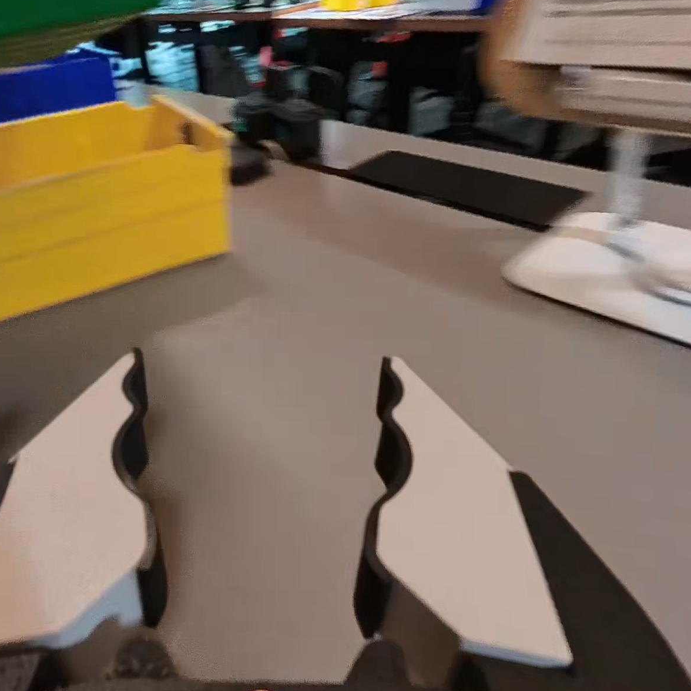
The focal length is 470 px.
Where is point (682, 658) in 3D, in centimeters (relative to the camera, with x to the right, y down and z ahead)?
(12.7, 12.2, 19.7)

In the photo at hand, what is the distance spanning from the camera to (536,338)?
360mm

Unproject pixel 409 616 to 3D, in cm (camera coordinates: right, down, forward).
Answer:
(0.9, 4.0, 6.7)

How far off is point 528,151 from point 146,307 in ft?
8.95

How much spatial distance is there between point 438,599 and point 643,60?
1.065 ft

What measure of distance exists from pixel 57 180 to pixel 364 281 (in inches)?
9.73

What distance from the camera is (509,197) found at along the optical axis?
55.5 centimetres

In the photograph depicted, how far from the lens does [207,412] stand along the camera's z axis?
0.29 metres

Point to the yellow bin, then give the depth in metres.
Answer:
[43,222], 0.331 metres

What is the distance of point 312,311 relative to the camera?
0.38 meters

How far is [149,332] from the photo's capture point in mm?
354

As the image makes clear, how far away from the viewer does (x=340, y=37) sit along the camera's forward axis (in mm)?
2049

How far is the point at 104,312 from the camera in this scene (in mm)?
374

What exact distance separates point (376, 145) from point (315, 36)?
1688 millimetres

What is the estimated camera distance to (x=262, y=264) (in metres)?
0.44
